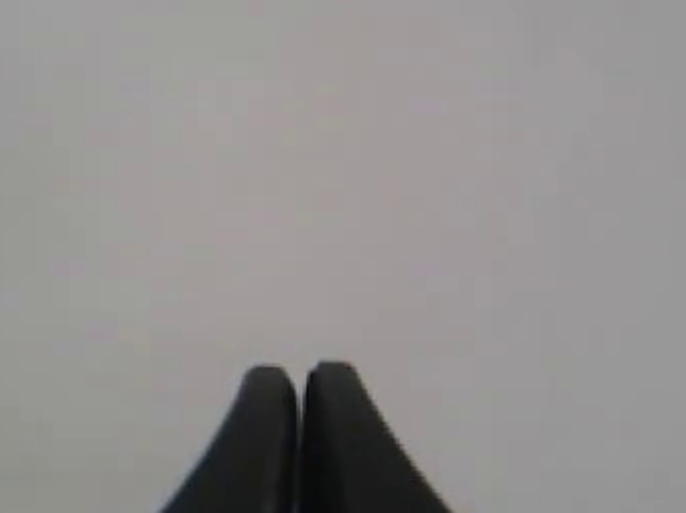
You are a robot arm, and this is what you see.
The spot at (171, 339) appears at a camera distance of 25.5 in.
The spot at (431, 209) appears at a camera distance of 24.4 in.
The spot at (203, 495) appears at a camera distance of 3.5 in.
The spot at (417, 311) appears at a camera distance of 25.2 in.
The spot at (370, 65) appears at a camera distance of 23.5 in.
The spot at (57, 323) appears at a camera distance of 25.3 in.
